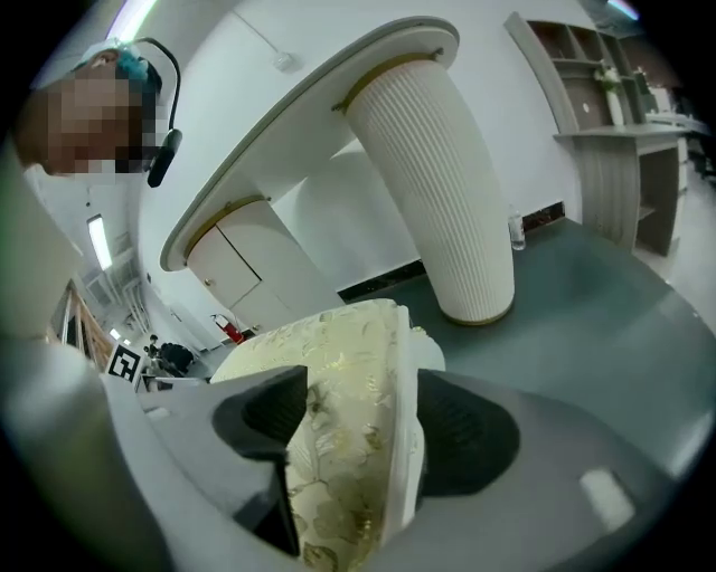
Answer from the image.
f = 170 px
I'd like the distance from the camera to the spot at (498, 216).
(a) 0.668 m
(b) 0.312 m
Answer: (b)
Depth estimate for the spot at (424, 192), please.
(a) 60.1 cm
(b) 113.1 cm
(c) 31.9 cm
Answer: (c)
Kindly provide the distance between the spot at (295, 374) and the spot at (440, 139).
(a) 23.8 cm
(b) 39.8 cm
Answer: (b)
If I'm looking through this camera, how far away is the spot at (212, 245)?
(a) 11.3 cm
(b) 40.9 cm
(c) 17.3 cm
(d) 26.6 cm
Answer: (b)
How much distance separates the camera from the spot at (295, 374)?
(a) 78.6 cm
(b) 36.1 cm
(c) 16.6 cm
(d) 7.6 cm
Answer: (d)
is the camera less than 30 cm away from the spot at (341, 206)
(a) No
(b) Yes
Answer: (a)
